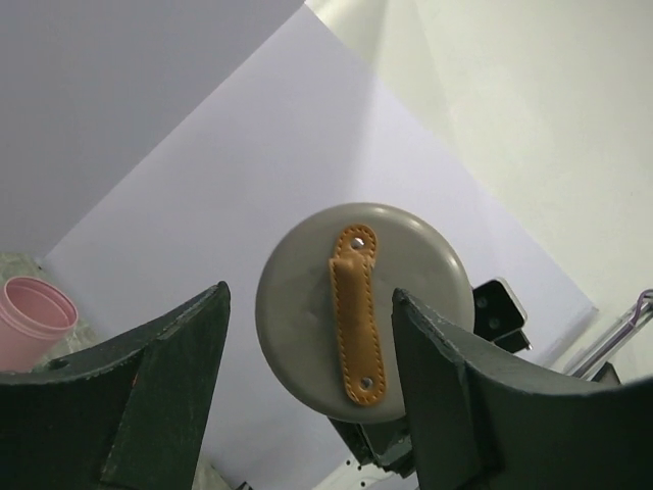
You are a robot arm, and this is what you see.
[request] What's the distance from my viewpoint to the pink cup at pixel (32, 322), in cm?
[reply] 52.4 centimetres
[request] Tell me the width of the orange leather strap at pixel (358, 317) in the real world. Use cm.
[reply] 1.7 centimetres
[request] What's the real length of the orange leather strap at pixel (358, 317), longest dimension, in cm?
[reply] 7.9 centimetres
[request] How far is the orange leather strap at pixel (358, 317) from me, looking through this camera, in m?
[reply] 0.173 metres
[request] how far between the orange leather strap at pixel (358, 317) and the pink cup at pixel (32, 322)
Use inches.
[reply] 21.3 inches
